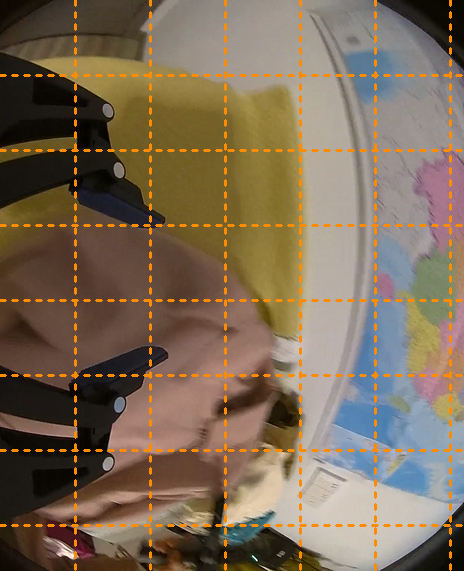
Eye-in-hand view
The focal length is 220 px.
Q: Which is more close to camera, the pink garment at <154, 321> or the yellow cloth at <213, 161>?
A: The pink garment, by the look of it.
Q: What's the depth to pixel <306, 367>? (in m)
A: Looks like 0.347 m.
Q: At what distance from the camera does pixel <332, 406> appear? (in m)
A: Close to 0.312 m.
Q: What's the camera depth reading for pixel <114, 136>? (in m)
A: 0.145 m from the camera.
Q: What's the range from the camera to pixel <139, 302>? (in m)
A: I'd say 0.171 m.
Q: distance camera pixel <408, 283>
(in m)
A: It's roughly 0.204 m from the lens.
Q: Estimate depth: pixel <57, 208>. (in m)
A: 0.136 m.
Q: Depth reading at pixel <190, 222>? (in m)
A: Approximately 0.220 m.
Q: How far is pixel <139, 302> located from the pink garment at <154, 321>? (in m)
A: Roughly 0.022 m.
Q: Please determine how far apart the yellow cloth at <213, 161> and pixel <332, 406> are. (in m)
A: It's about 0.423 m.
